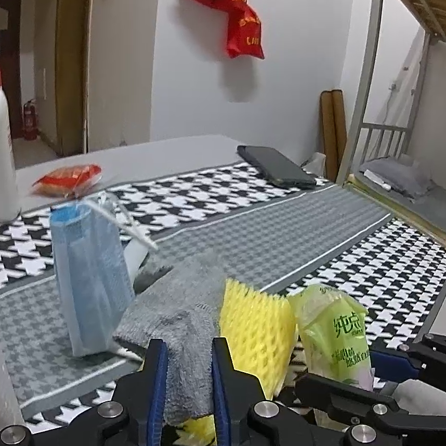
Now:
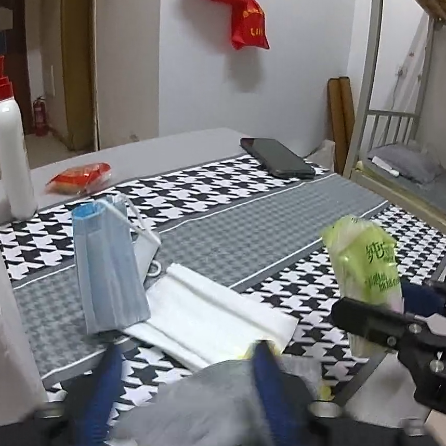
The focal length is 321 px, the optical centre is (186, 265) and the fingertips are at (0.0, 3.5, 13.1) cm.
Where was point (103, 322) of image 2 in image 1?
[90, 343]
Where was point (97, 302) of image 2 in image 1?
[83, 319]
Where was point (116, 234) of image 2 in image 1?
[104, 242]
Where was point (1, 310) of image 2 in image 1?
out of view
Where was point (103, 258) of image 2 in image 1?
[89, 269]
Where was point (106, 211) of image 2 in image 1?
[92, 214]
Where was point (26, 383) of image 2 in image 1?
out of view
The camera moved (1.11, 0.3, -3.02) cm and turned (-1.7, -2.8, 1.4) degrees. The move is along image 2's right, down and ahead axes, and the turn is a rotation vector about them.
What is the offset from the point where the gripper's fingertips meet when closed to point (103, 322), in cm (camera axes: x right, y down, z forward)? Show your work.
Same point in image 1: (90, 343)
Lens distortion: too large to triangulate
Estimated depth: about 21.6 cm
Right of the camera: about -5.8 cm
Down from the camera: about 3.9 cm
From the fingertips = (right, down, depth) - fingertips = (-5.8, 3.9, 21.6) - (0.0, 3.5, 13.1) = (-5.8, 0.4, 8.5) cm
Is that point where the fingertips would close? no
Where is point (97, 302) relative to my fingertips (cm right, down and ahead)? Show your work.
Same point in image 1: (83, 319)
Lens distortion: small
Without the rotation = (83, 319) rotated by (1.7, 2.8, -1.4) degrees = (102, 311)
Parallax in y = 311 - 302 = 9 px, too small to triangulate
Estimated depth: about 20.7 cm
Right of the camera: about -5.9 cm
Down from the camera: about 2.4 cm
From the fingertips = (right, down, depth) - fingertips = (-5.9, 2.4, 20.7) - (0.0, 3.5, 13.1) = (-5.9, -1.1, 7.6) cm
Is that point where the fingertips would close? no
